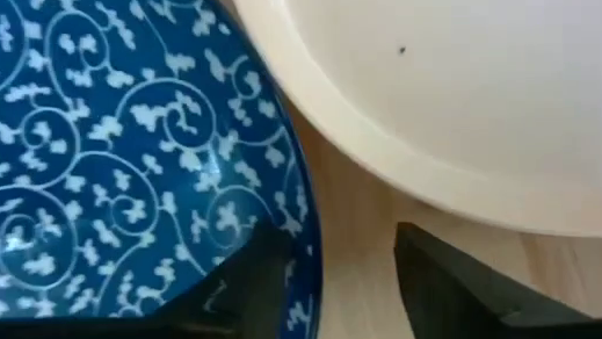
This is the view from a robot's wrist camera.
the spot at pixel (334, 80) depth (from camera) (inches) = 4.5
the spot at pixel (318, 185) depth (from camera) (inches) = 4.6
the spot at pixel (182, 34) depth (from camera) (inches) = 4.8
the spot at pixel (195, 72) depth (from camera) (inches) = 4.8
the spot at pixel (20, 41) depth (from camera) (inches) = 5.2
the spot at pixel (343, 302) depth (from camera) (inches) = 4.7
